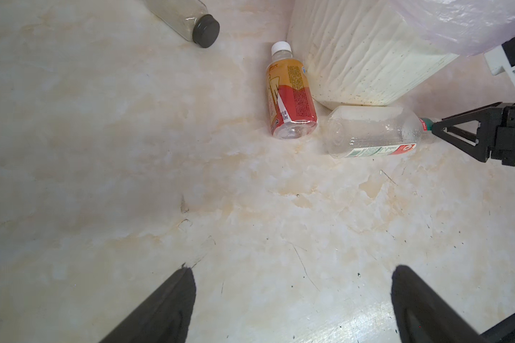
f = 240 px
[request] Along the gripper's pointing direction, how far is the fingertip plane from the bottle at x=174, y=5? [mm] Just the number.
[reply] 312
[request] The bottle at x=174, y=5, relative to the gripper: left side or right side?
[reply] left
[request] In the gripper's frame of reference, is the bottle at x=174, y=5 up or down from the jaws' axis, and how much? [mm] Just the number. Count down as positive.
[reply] -104
